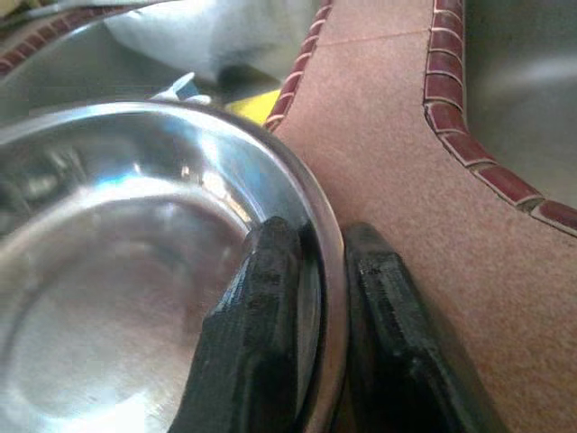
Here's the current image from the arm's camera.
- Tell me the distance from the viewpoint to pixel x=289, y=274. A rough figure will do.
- ~0.07 metres
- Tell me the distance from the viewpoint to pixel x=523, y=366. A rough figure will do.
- ~0.08 metres
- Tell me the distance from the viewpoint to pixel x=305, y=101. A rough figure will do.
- ~0.18 metres
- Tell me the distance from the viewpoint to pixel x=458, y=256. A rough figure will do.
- ~0.10 metres
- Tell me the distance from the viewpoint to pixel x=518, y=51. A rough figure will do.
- ~0.35 metres
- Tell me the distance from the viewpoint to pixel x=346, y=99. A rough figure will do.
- ~0.17 metres
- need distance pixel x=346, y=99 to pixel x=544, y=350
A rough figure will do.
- ~0.13 metres
